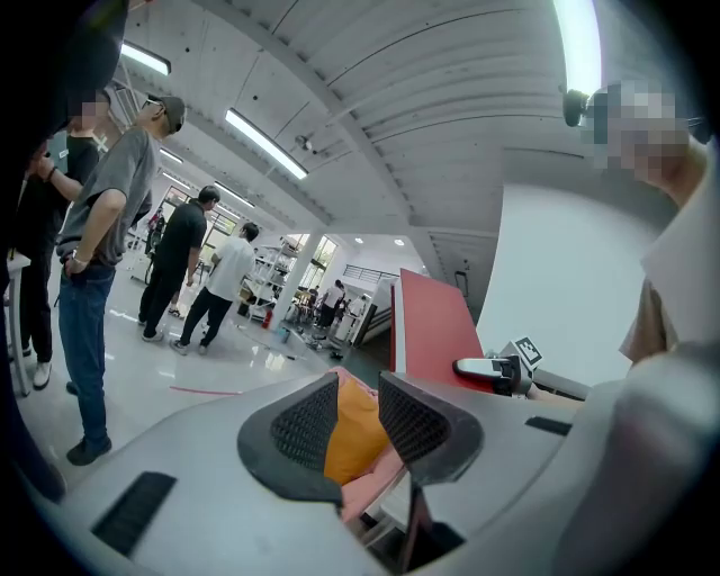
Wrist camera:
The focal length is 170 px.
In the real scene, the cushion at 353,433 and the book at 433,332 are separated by 66 cm, point to point.
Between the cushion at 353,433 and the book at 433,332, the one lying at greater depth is the cushion.
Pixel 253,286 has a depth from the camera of 396 cm.
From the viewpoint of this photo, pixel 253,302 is 389 cm away.
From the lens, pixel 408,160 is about 153 cm away.
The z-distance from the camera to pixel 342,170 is 206 cm.
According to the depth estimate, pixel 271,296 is 381 cm from the camera.
